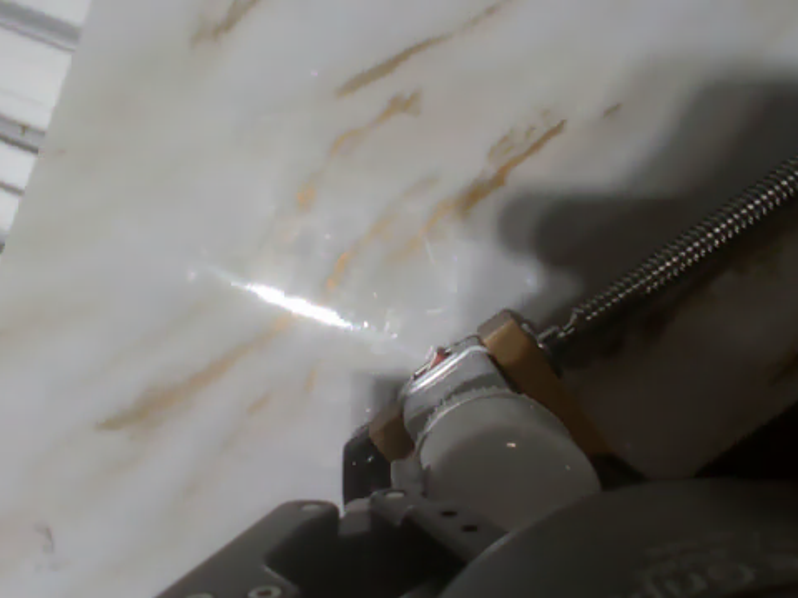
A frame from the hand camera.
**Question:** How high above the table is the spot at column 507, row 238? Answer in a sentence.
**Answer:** Relative to the table, the height of the spot at column 507, row 238 is 0.0 cm.

